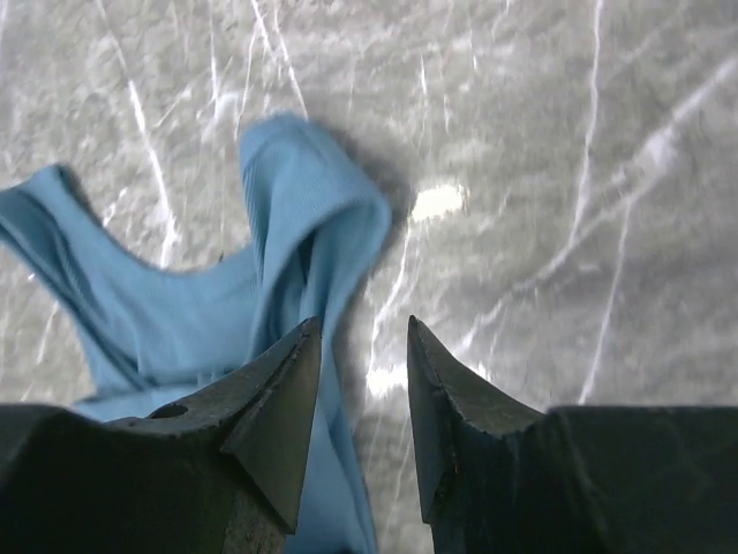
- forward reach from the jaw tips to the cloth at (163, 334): 7.6 centimeters.
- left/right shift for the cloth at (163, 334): Left 13.5 centimeters.
